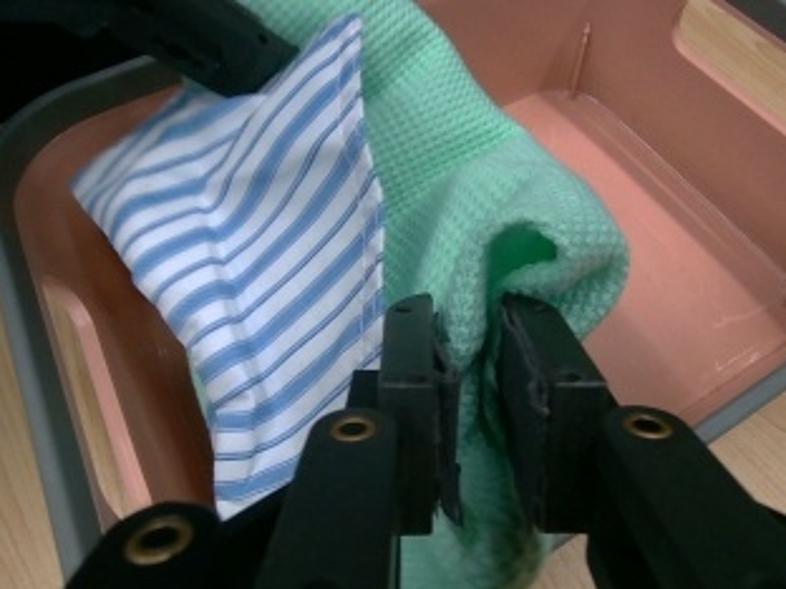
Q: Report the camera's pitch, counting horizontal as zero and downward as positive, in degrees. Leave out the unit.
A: 62
